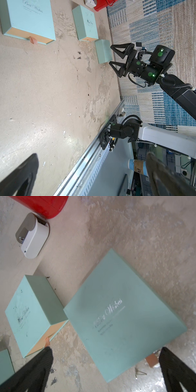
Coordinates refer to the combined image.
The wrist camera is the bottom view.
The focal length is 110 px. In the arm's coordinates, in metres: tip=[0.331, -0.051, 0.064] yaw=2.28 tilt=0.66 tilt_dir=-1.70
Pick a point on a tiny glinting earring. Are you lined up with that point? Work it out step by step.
Tiny glinting earring: pixel (139, 372)
Spot straight below the gripper: (114, 347)
Offset right in the picture ~ 0.017 m
Offset up in the picture ~ -0.041 m
Picture right, in the arm's axes = (cos(yaw), sin(yaw)) = (cos(2.28), sin(2.28)) = (-0.651, 0.759)
Picture up, in the arm's axes = (-sin(yaw), cos(yaw)) = (-0.759, -0.651)
Move = offset right * picture right + offset up * picture up = 0.017 * (-0.651, 0.759) + (-0.041) * (-0.759, -0.651) = (0.020, 0.040) m
Target = tip + move = (0.331, -0.051) + (0.020, 0.040) = (0.351, -0.011) m
Distance to move = sqrt(0.020**2 + 0.040**2) = 0.045 m
Lined up (within 0.02 m)? 0.045 >= 0.02, so no
